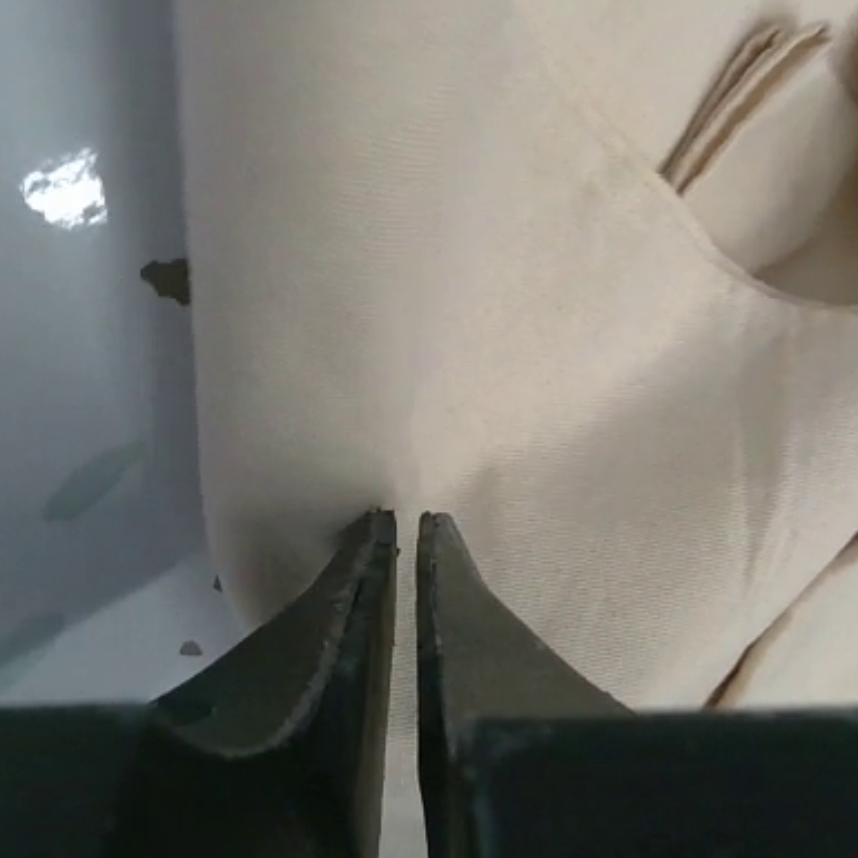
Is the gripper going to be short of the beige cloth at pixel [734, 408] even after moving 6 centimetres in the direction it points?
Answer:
Nope.
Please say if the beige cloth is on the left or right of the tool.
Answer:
Right.
